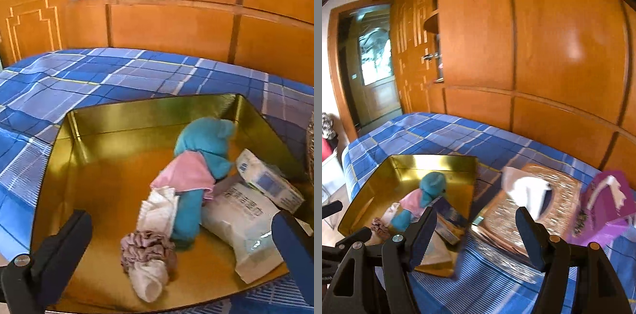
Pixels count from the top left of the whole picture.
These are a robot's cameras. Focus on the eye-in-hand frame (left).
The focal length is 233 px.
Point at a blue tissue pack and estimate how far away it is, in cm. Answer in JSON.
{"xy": [269, 182], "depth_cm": 21.0}
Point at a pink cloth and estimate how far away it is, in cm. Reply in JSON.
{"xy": [185, 174], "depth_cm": 23.9}
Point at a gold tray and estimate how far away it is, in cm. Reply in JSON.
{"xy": [146, 123], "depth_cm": 36.3}
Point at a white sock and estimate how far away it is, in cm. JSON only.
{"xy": [157, 212], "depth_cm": 20.5}
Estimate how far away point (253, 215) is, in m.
0.202
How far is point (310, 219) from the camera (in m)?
0.215
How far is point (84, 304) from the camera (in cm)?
16.6
